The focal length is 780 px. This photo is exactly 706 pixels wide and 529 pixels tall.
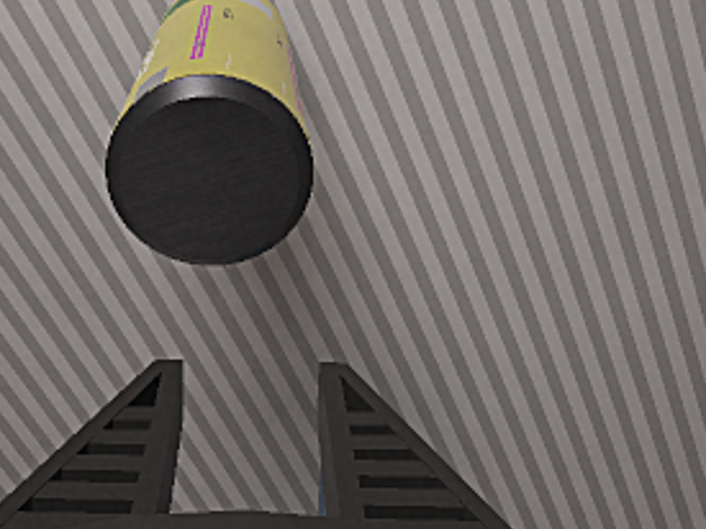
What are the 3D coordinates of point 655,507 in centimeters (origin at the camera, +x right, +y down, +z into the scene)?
(16.2, 12.9, 46.5)

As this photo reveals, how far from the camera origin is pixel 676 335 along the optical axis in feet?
1.331

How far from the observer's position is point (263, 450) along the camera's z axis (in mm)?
414

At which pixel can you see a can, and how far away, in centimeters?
(214,132), 18.3 centimeters

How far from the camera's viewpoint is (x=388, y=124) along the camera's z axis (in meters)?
0.330

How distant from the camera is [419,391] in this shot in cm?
40.6

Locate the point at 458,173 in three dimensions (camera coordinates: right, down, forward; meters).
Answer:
(0.045, -0.041, 0.346)

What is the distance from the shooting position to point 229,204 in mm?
193

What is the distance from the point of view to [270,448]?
1.357 feet

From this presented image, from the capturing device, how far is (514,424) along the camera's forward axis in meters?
0.424

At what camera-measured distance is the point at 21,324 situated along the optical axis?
358mm
